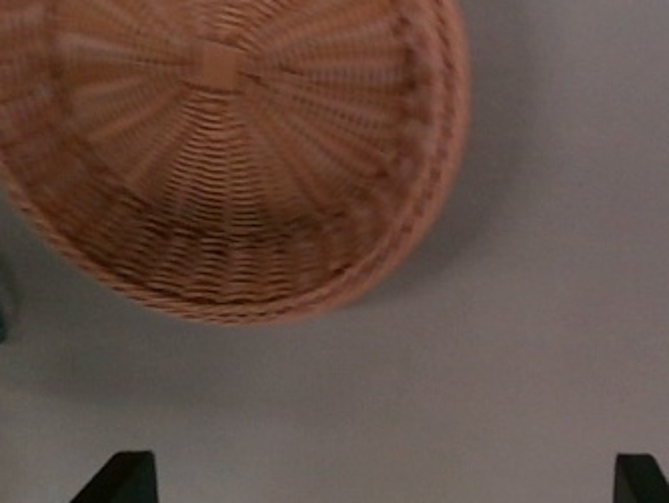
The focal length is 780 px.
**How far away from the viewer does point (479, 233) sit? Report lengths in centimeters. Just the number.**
47.6

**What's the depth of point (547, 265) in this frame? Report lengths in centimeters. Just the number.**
47.3

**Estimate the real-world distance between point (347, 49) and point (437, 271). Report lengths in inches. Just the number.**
5.9

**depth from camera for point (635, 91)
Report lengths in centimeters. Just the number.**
41.7

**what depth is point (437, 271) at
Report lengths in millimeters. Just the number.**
495

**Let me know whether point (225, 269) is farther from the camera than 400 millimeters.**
Yes.

